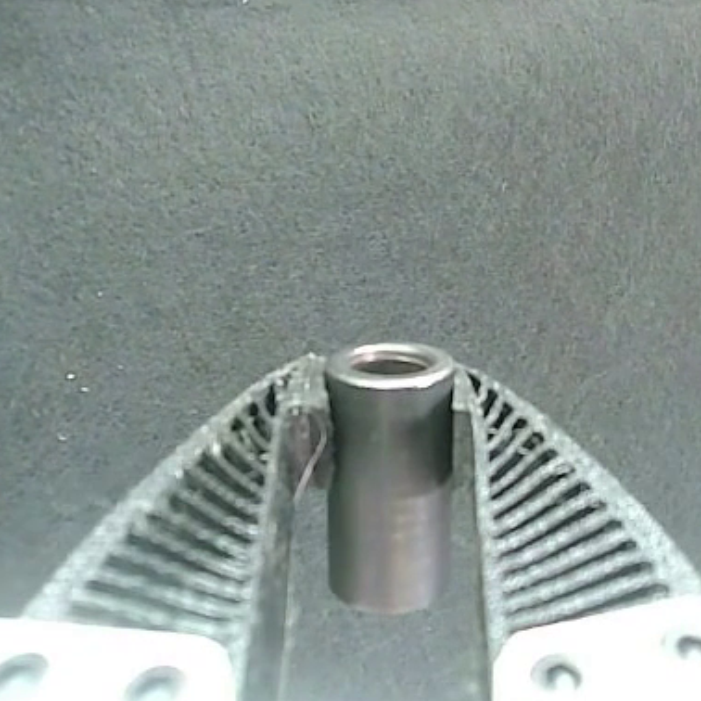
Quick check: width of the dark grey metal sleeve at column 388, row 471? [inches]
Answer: 0.7 in
